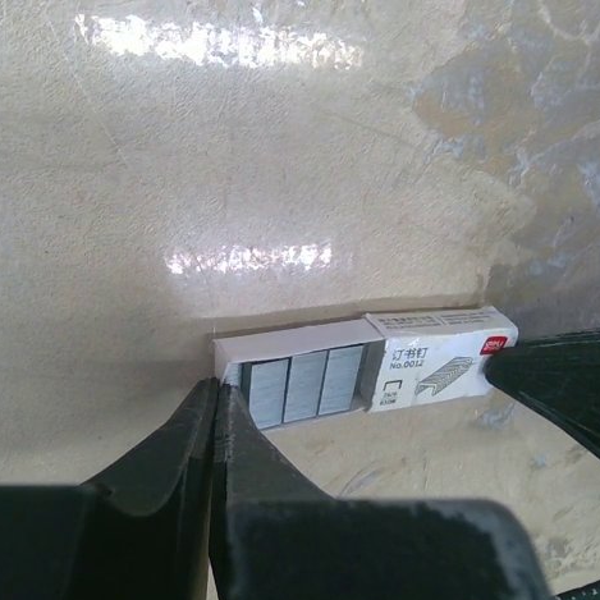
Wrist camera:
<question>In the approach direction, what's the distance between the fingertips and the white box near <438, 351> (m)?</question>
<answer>0.020 m</answer>
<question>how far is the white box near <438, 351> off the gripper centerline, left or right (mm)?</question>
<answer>73 mm to the right</answer>
